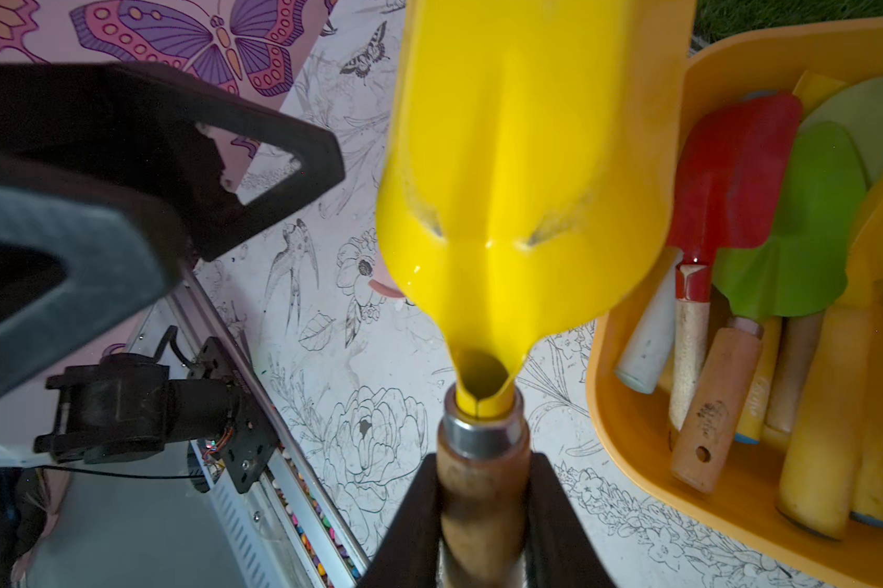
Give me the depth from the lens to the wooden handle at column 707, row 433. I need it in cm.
17.5 cm
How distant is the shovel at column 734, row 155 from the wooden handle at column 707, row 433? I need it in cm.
14.3 cm
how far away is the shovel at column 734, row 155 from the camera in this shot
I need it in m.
0.201 m
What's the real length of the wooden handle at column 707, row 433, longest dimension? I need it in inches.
3.1 in
